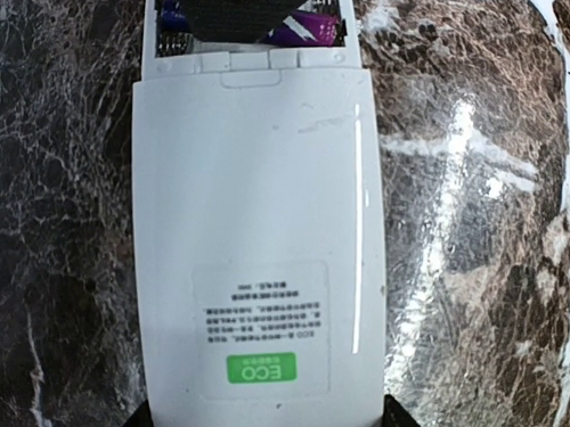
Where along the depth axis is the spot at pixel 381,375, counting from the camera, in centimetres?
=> 8.0 centimetres.
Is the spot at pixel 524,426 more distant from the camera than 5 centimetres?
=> Yes.
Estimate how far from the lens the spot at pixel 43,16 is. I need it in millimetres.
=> 97 millimetres.
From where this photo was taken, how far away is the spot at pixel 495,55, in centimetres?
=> 10.1 centimetres.
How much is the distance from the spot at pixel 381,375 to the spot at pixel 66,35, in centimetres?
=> 12.6 centimetres.
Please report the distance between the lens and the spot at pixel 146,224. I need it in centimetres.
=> 7.9 centimetres.
